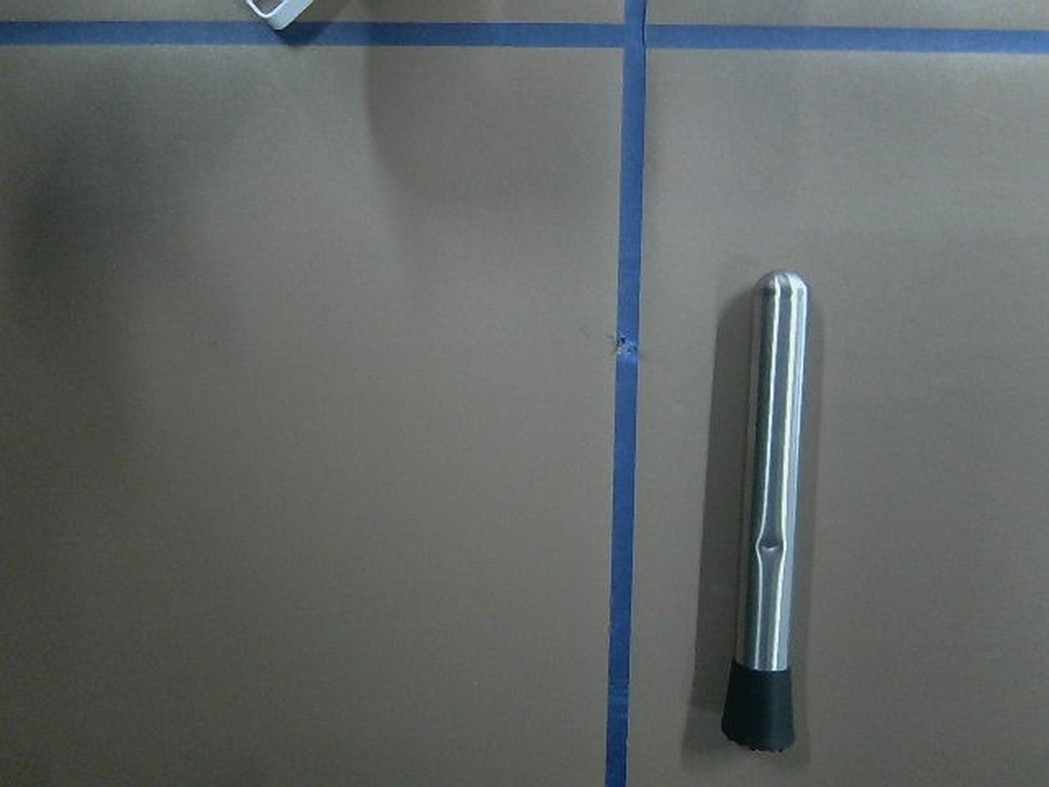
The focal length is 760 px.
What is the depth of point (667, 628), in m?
0.354
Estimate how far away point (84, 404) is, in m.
0.344
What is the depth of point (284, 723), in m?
0.360
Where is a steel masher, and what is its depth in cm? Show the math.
Pixel: (772, 515)
Endpoints: (757, 749), (773, 274)
Apparent size = √((773 − 757)² + (749 − 274)²) = 475 px
Real size ≈ 21.0 cm
Depth = focal length × real size / apparent size = 760 × 21.0 / 475 = 33.6 cm
